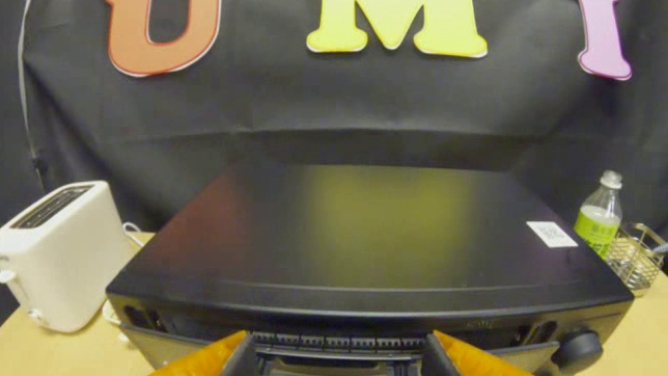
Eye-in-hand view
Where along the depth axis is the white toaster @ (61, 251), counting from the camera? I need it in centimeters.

roughly 30.0cm

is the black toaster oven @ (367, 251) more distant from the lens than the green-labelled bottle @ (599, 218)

no

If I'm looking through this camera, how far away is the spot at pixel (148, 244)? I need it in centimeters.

roughly 20.2cm

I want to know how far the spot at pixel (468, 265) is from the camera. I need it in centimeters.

roughly 17.9cm

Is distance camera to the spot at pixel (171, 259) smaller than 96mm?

no

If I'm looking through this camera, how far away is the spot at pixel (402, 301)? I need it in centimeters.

roughly 15.3cm

